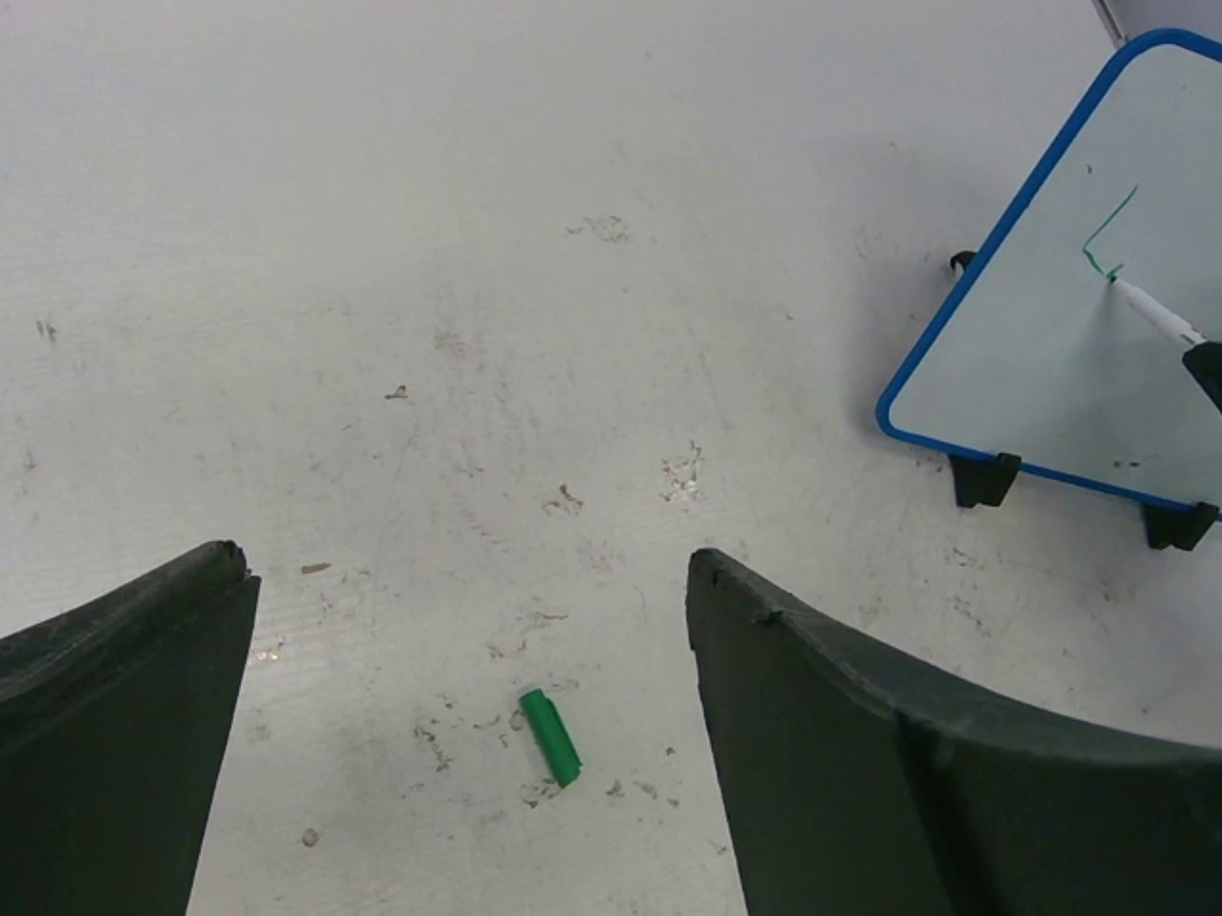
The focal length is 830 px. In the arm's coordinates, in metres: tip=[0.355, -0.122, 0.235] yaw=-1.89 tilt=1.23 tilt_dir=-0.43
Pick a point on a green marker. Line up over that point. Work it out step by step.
Green marker: pixel (540, 710)
Going straight down, the gripper lands at: (324, 667)
Error right in the picture ≈ 0.095 m
Error up in the picture ≈ -0.016 m
Picture right, in the arm's axes = (cos(yaw), sin(yaw)) = (cos(-1.89), sin(-1.89)) = (-0.314, -0.949)
Picture up, in the arm's axes = (-sin(yaw), cos(yaw)) = (0.949, -0.314)
Move = error right × picture right + error up × picture up = 0.095 × (-0.314, -0.949) + (-0.016) × (0.949, -0.314) = (-0.045, -0.085) m
Goal = tip + move = (0.355, -0.122) + (-0.045, -0.085) = (0.310, -0.207) m
Distance to move = √((-0.045)² + (-0.085)²) = 0.096 m
Lined up before the move (within 0.02 m)? 0.096 ≥ 0.02, so no
